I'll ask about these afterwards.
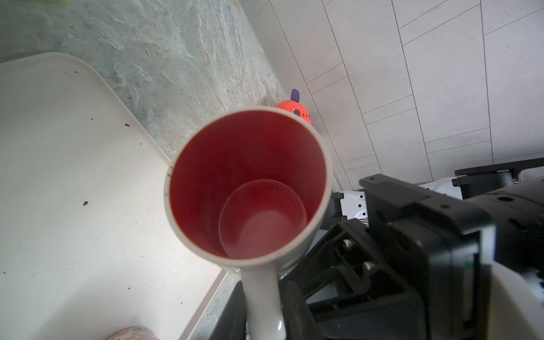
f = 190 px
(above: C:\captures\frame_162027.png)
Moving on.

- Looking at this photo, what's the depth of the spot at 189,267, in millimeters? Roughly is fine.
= 317
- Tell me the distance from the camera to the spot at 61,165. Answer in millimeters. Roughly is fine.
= 228
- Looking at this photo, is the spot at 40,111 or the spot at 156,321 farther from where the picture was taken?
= spot at 156,321
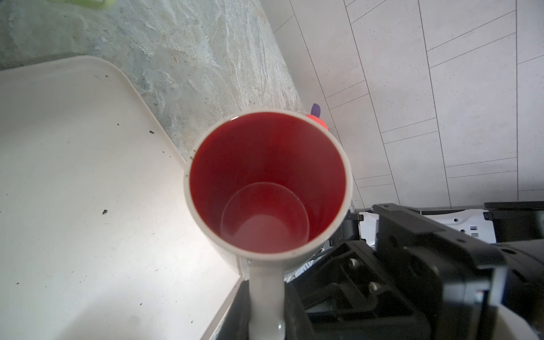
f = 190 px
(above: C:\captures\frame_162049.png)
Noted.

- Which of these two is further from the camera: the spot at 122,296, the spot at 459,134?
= spot at 459,134
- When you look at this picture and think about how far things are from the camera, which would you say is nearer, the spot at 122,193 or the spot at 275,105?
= spot at 122,193
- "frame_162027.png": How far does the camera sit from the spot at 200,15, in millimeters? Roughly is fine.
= 414
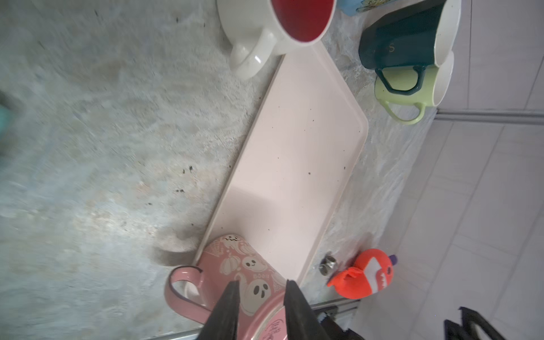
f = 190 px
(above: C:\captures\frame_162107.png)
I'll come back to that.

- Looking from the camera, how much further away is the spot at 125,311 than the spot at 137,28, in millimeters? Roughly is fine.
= 58
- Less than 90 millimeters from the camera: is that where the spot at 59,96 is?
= No
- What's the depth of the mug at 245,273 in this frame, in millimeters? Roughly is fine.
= 206
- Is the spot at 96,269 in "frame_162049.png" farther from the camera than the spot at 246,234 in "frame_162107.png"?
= No
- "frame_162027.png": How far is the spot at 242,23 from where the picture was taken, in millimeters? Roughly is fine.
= 511
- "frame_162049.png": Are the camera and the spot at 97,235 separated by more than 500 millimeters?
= No
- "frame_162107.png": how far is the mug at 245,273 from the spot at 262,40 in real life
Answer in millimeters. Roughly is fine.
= 208
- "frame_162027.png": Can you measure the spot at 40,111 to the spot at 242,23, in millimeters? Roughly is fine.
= 479
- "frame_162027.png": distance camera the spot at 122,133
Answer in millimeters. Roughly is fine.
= 277
